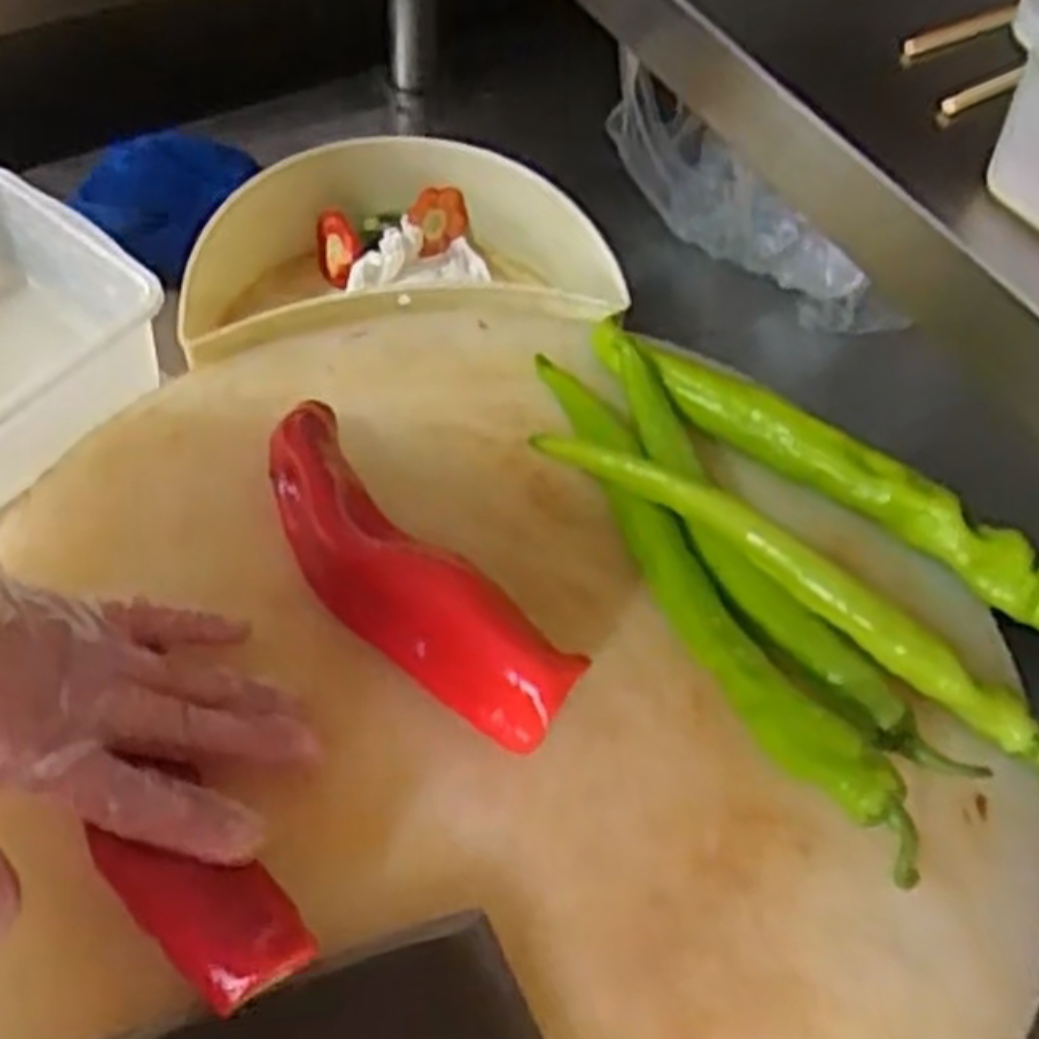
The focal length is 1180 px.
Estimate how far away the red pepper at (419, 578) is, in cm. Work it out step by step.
Opposite edges: (268, 449), (550, 725)
True size ~ 17.2 cm
Size in the image = sqrt((550 - 268)**2 + (725 - 449)**2) = 395 px
Depth = focal length * true size / size in the image = 1180 * 17.2 / 395 = 51.4 cm
